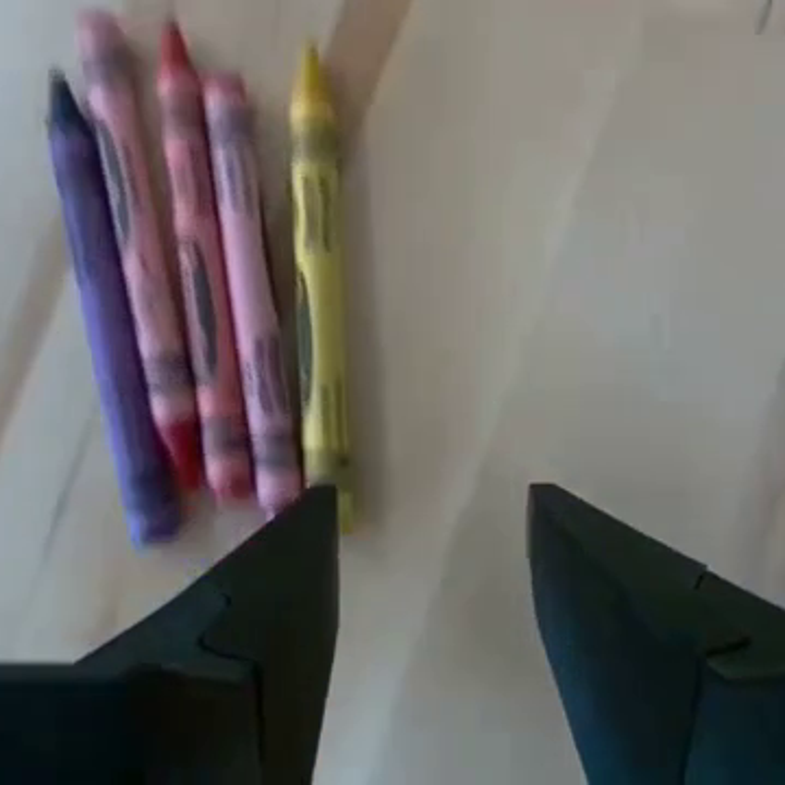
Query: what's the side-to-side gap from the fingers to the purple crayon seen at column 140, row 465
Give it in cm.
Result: left by 5
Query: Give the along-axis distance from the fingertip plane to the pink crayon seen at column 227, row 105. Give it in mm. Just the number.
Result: 44
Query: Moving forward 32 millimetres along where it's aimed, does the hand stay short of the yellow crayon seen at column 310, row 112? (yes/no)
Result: yes
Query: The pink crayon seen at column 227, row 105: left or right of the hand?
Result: left
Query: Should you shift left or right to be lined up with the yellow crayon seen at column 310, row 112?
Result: left
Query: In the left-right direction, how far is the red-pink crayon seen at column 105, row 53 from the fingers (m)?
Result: left by 0.06
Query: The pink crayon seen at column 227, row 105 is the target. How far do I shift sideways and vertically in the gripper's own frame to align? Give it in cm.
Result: left by 4, up by 6
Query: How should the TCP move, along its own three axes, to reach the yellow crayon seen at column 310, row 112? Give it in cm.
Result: left by 2, up by 6, forward by 4
